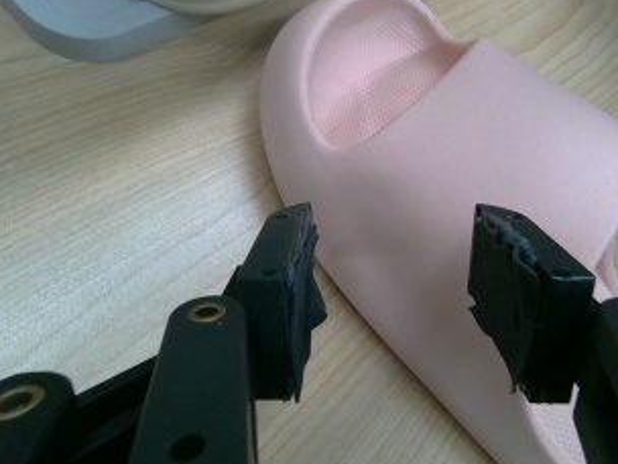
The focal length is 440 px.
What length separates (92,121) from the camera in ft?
0.531

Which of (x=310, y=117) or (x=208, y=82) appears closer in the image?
(x=310, y=117)

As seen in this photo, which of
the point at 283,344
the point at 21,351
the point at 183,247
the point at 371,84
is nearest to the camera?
the point at 283,344

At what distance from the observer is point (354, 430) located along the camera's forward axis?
0.152 metres

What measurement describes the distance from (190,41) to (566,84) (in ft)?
0.729

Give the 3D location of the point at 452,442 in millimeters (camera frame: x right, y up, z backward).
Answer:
(54, -79, -161)

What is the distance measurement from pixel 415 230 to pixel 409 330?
0.118 feet

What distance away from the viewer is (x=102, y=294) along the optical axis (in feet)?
0.472

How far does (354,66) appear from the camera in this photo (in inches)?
6.93

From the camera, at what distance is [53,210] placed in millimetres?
148

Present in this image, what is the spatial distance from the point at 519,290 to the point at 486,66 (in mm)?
102

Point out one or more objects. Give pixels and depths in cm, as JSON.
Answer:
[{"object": "slide", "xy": [486, 143], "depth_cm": 13.4}]

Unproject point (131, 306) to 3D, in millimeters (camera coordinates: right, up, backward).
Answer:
(-56, -24, -145)

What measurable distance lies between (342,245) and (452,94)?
62 mm

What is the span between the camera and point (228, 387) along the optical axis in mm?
58

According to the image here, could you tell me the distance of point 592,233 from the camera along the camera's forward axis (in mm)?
114

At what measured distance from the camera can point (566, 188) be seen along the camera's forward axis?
0.398 feet

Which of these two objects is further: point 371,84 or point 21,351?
point 371,84
